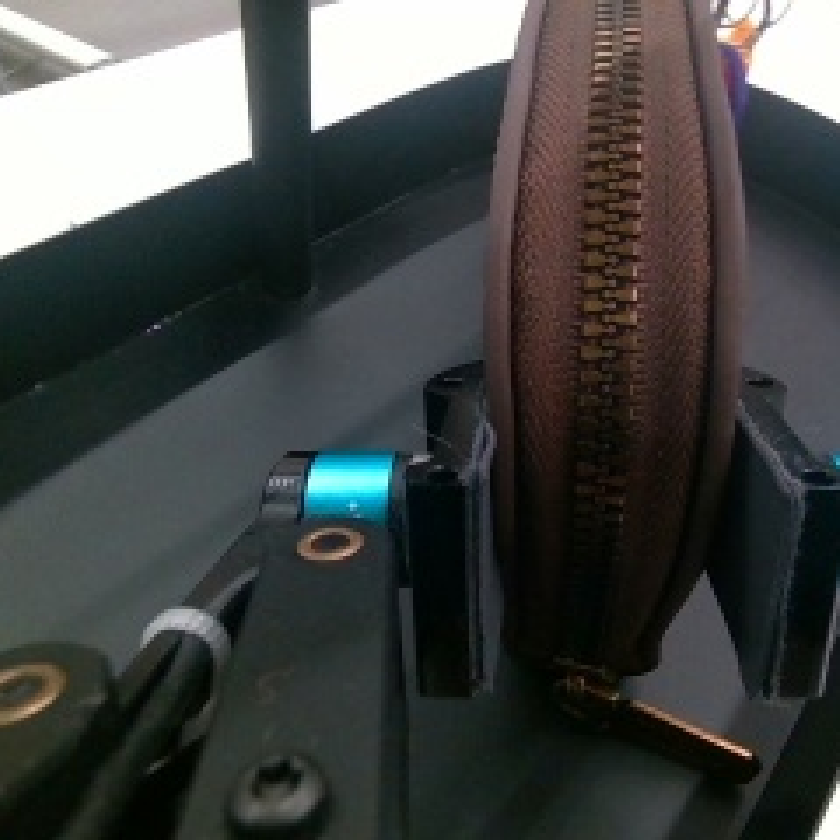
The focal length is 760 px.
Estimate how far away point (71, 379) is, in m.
0.15
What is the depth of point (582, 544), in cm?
9.0
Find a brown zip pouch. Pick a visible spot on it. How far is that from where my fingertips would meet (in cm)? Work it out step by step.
Where the fingertips would meet: at (596, 470), depth ≈ 11.4 cm
Brown zip pouch: at (614, 264), depth ≈ 8.2 cm
Ahead = object depth - fingertip depth = 8.2 - 11.4 = -3.2 cm
Right of the fingertips ≈ -0.1 cm
Down from the fingertips ≈ -2.4 cm
Total distance = √(ahead² + right² + down²) = √((-3.2)² + (-0.1)² + (-2.4)²) = 4.0 cm
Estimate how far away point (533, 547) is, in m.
0.09
